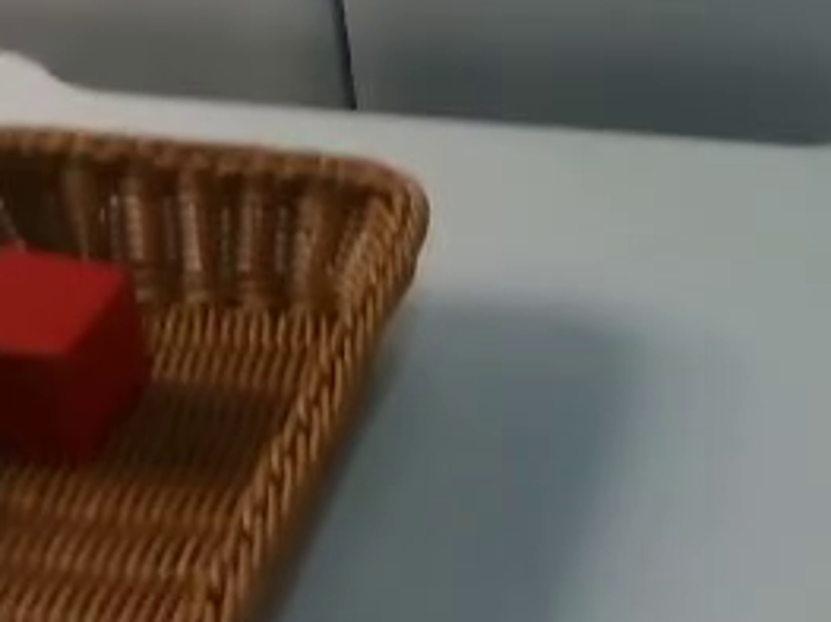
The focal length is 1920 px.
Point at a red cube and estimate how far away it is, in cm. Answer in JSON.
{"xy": [33, 352], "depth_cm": 64.5}
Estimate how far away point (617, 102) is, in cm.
92.7
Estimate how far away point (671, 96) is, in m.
0.919
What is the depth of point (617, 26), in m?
0.902
